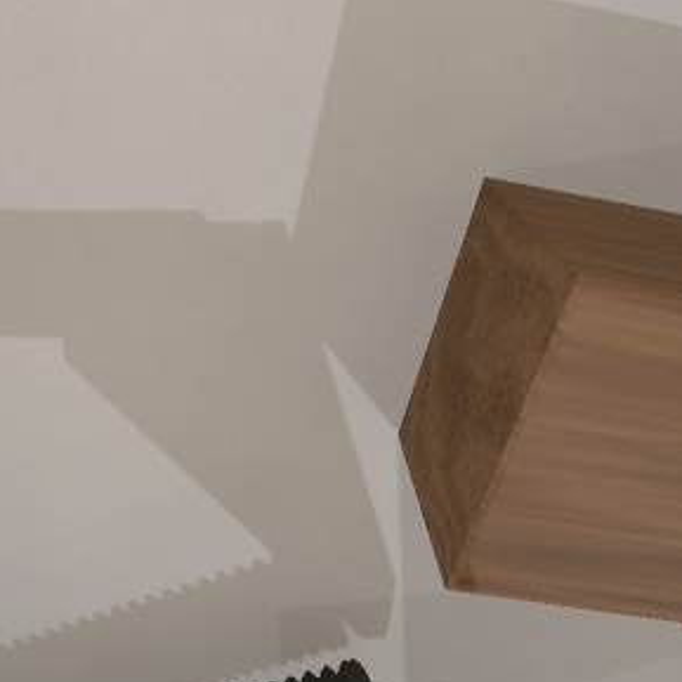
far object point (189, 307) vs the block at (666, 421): point (189, 307)
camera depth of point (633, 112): 10.2 cm
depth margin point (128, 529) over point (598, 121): 2.0 cm
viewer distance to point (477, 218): 10.2 cm
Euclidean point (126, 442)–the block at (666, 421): 7.1 cm
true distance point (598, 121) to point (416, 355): 3.6 cm
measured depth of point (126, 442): 11.4 cm
